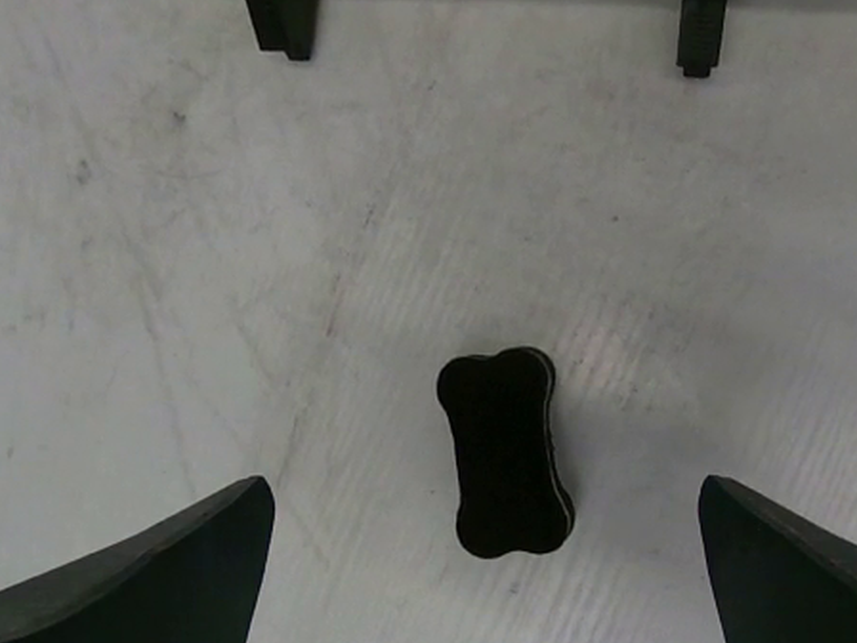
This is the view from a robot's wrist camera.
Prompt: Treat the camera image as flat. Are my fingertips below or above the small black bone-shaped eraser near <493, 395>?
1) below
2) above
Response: 1

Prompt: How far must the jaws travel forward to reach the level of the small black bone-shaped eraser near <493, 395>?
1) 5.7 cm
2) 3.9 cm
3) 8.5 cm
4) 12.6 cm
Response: 3

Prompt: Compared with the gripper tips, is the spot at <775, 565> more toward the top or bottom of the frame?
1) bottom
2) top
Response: 1

